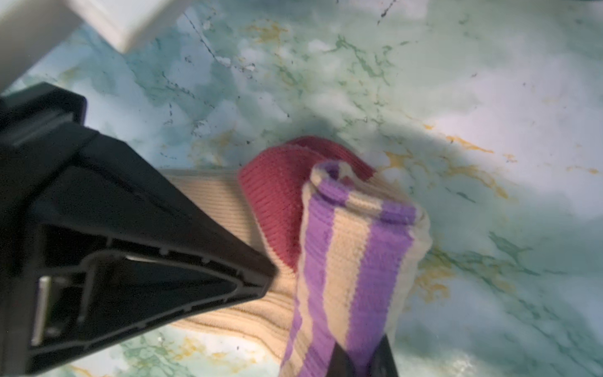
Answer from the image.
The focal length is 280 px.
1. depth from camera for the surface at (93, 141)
approx. 11.0 cm
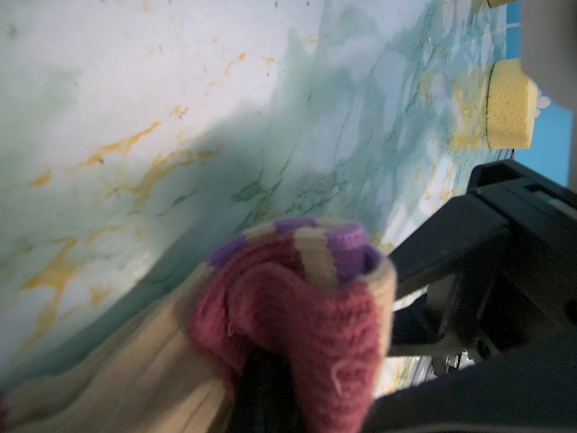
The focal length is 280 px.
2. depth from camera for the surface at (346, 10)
approx. 12.0 cm
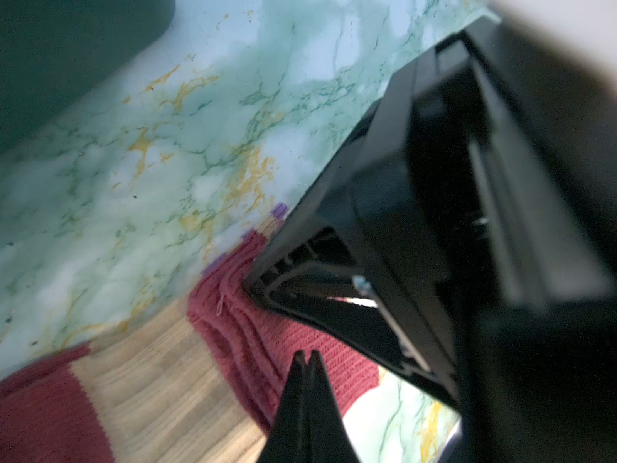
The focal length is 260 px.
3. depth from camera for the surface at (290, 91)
approx. 13.1 cm
